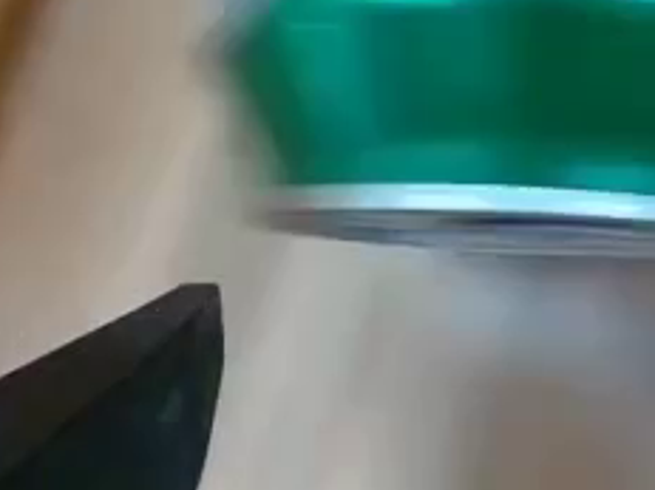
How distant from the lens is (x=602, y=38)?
0.245 ft

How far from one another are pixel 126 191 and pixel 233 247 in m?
0.024

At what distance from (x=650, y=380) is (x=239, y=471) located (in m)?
0.066

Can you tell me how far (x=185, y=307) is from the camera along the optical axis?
0.330ft

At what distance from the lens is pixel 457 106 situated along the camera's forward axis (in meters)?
0.076

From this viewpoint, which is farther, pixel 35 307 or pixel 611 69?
pixel 35 307

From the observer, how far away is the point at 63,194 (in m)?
0.170

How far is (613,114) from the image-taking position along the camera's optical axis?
0.248 ft

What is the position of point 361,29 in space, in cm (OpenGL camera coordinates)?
(0.3, 1.9, -7.8)

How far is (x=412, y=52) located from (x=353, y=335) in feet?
0.240

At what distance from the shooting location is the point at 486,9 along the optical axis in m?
0.075

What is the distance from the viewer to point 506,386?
0.132 m

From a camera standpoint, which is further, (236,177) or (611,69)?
(236,177)

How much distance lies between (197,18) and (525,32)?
97mm

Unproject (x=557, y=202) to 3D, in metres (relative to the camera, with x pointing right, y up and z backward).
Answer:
(0.019, 0.004, -0.076)

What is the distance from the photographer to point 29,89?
6.91 inches

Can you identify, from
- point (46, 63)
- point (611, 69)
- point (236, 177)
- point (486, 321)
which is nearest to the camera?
point (611, 69)

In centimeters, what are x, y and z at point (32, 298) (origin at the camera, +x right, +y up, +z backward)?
(-5.2, -0.9, -17.1)

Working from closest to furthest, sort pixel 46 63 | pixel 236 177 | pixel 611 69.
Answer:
pixel 611 69 → pixel 236 177 → pixel 46 63

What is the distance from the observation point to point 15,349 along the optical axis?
0.564 feet
